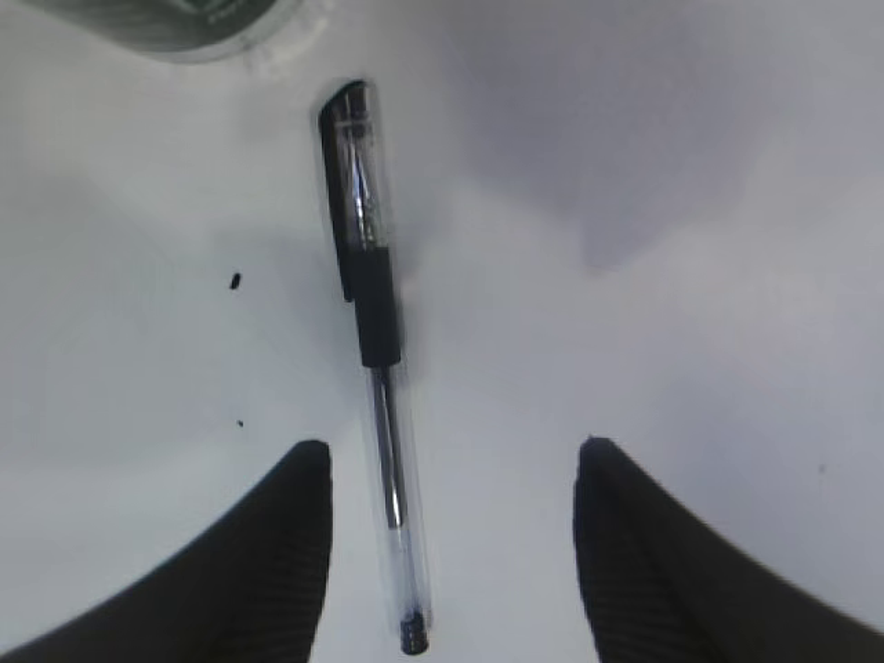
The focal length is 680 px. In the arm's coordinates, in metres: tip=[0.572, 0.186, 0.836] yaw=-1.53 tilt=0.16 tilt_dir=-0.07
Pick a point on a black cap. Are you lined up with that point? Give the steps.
Black cap: at (369, 346)
Spot straight below the gripper: (448, 384)
Error right in the image ≈ -0.020 m
Error up in the image ≈ 0.011 m
Image right, in the arm's axes = (cos(yaw), sin(yaw)) = (cos(-1.53), sin(-1.53)) = (0.041, -0.999)
Image up, in the arm's axes = (-sin(yaw), cos(yaw)) = (0.999, 0.041)
Move = error right * image right + error up * image up = -0.020 * (0.041, -0.999) + 0.011 * (0.999, 0.041) = (0.010, 0.020) m
New position = tip + move = (0.572, 0.186) + (0.010, 0.020) = (0.582, 0.206) m
Length of the move = sqrt(0.010^2 + 0.020^2) = 0.022 m
Lined up (within 0.02 m)? 0.022 >= 0.02, so no
